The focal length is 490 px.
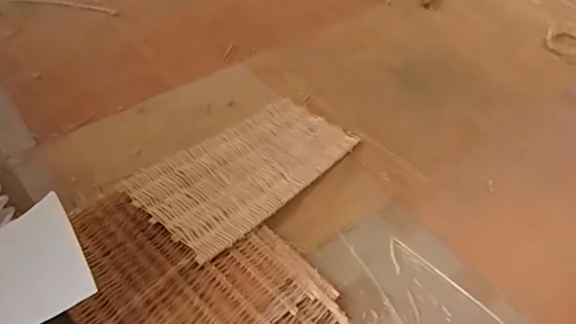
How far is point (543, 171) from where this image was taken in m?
1.161

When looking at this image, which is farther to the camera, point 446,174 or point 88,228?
point 446,174

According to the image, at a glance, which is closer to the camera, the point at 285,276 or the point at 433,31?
the point at 285,276

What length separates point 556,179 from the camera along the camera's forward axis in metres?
1.140

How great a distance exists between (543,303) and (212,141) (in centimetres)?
71.8

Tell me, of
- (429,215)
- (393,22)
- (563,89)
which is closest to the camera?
(429,215)

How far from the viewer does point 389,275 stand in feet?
3.180

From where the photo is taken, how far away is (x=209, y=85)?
4.313 ft

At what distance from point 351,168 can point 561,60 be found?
721 millimetres

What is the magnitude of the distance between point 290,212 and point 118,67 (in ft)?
2.214

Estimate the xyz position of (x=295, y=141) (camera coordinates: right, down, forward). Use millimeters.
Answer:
(15, -45, 1126)

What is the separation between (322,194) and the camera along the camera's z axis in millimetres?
1054

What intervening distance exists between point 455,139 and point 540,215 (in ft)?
0.865

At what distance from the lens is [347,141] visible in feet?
3.906

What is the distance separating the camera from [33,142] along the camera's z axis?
3.671 feet

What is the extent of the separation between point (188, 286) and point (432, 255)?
1.680ft

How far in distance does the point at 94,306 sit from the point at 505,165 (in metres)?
0.938

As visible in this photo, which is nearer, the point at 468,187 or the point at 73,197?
the point at 73,197

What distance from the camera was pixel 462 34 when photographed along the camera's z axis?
4.888 ft

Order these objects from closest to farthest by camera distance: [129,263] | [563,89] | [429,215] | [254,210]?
[129,263]
[254,210]
[429,215]
[563,89]

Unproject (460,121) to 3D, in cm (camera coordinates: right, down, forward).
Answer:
(42.7, -10.1, 128.5)

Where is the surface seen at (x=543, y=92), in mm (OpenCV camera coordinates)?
(655, -178, 1352)

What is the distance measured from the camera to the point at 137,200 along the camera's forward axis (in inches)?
34.83
